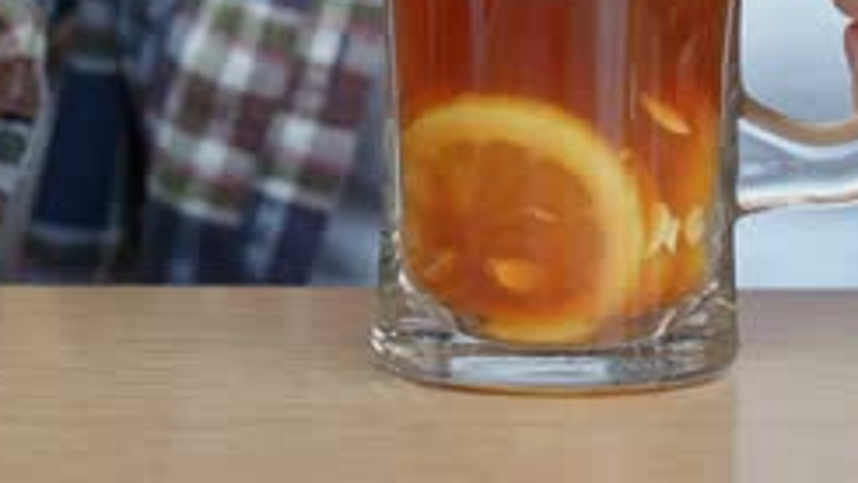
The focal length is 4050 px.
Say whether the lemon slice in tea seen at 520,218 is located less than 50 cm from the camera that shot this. No
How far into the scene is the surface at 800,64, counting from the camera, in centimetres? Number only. 102.6
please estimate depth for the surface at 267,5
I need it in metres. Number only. 1.387
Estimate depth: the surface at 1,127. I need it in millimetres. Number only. 1204
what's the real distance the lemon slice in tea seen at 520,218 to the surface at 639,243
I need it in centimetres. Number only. 2.7
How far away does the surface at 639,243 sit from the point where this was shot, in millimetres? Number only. 869
